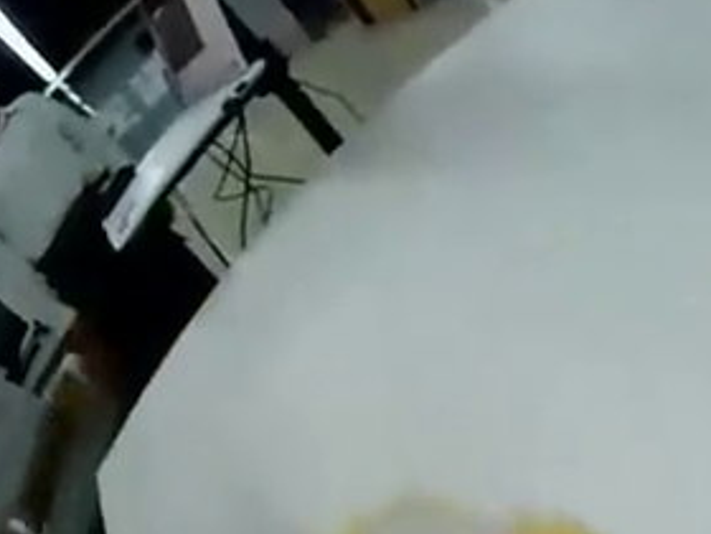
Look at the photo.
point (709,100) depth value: 30.8 centimeters.
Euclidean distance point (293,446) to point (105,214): 65.0 centimeters.
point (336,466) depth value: 31.0 centimeters.
